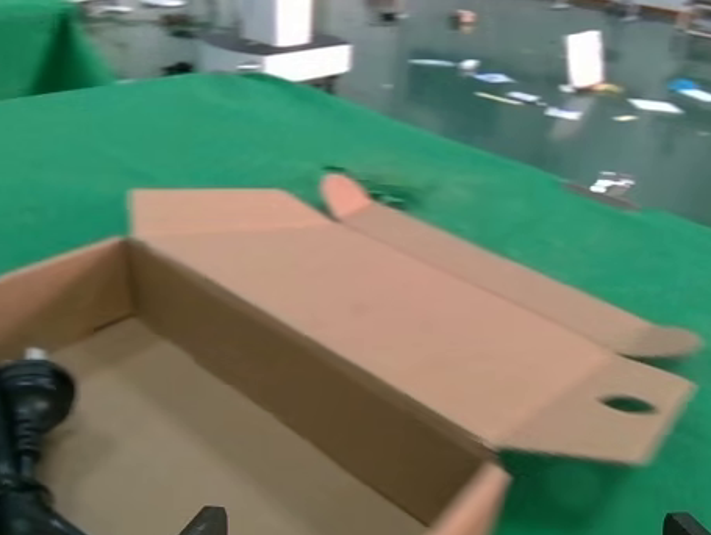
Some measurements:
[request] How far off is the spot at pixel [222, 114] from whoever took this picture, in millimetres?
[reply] That's 705 millimeters.
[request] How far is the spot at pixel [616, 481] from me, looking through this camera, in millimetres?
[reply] That's 281 millimeters.
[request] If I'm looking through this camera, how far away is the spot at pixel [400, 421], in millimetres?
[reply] The depth is 249 millimeters.
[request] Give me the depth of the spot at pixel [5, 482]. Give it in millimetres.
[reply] Roughly 240 millimeters from the viewpoint.
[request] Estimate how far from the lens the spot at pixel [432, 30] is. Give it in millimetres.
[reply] The depth is 5148 millimeters.
